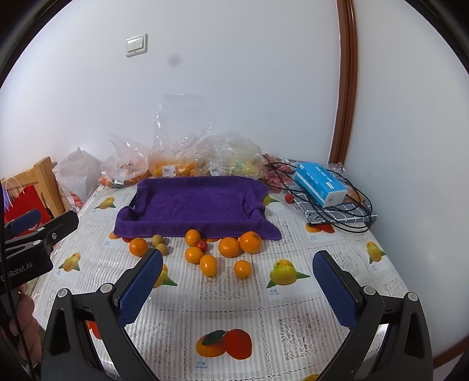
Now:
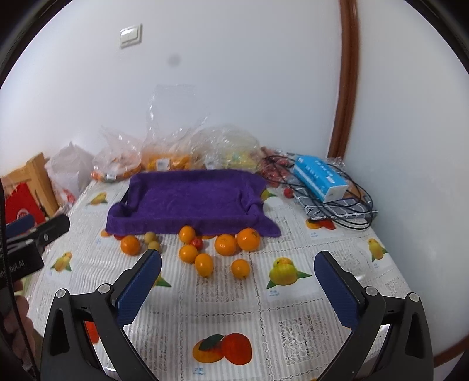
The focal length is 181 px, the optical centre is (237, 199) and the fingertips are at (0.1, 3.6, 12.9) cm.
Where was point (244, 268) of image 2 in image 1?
[246, 268]
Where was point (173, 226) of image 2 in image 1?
[179, 230]
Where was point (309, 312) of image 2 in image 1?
[307, 310]
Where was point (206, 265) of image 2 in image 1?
[210, 265]
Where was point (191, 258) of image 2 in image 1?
[196, 259]
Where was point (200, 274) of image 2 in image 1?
[205, 274]
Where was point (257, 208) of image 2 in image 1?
[259, 213]
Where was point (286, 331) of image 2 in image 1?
[285, 328]
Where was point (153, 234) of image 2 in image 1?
[160, 237]
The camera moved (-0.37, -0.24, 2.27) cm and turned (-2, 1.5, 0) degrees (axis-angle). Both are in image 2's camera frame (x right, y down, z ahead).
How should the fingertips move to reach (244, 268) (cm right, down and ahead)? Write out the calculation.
In image 1: (246, 268)
Lens distortion: small
Corrected for the turn = (246, 268) rotated by (2, -1.5, 0) degrees = (241, 261)
Parallax in y = 261 − 268 = -7 px, too small to triangulate
Depth by eye ≈ 28.0 cm
Right of the camera ≈ 1.0 cm
Down from the camera ≈ 11.2 cm
Offset = (right, down, depth) − fingertips = (1.0, 11.2, 28.0) − (0.1, 3.6, 12.9) = (0.9, 7.6, 15.1) cm
Would closing now pinch that exact spot? no
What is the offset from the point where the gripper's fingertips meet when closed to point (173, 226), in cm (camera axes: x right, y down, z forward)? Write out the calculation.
In image 1: (179, 230)
Lens distortion: small
Corrected for the turn = (179, 230) rotated by (2, -1.5, 0) degrees = (174, 224)
Parallax in y = 224 − 226 = -2 px, too small to triangulate
Depth by eye ≈ 34.9 cm
Right of the camera ≈ -13.2 cm
Down from the camera ≈ 5.5 cm
Offset = (right, down, depth) − fingertips = (-13.2, 5.5, 34.9) − (0.1, 3.6, 12.9) = (-13.3, 1.9, 22.0) cm
Would closing now pinch that exact spot? no
